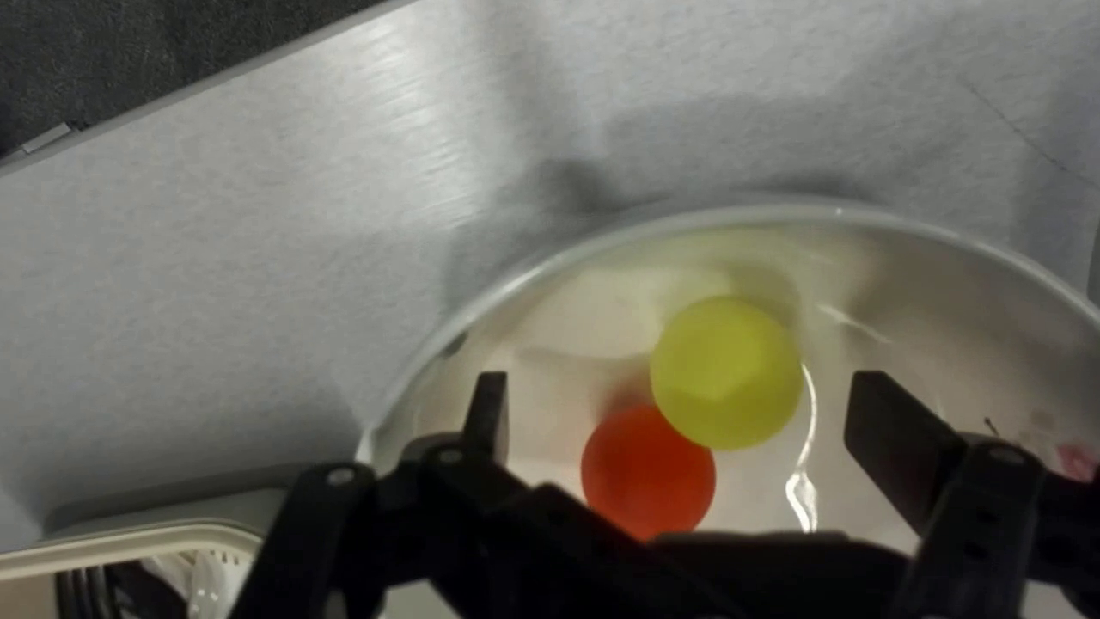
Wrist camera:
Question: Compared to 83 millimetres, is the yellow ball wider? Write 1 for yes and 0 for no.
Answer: 0

